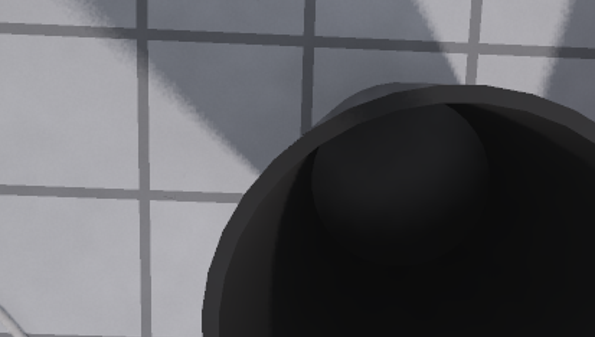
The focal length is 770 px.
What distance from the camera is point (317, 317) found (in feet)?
0.65

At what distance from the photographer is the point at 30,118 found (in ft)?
0.81

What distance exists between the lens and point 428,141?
23.7 cm

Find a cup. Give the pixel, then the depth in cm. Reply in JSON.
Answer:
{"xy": [451, 304], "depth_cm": 21.9}

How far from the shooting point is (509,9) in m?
0.23

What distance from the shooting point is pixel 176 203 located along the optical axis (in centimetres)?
25.0

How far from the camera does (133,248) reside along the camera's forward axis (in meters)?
0.25

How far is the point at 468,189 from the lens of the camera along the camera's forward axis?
24.0 cm
